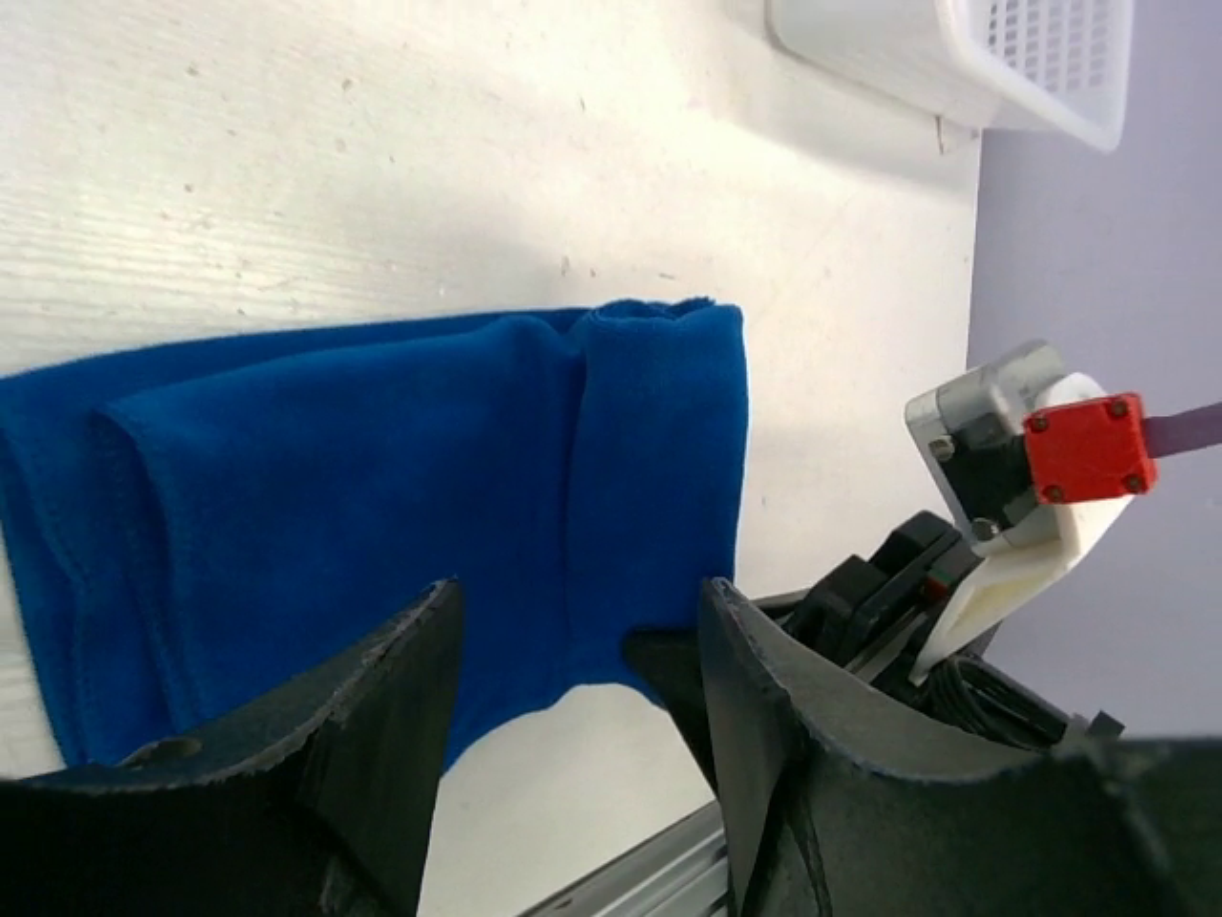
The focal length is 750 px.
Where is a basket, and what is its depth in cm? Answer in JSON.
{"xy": [1037, 46], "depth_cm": 55.0}
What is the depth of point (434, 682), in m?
0.12
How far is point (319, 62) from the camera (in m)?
0.22
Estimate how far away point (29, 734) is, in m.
0.18
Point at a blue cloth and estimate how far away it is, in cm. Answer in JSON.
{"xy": [226, 505], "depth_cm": 19.1}
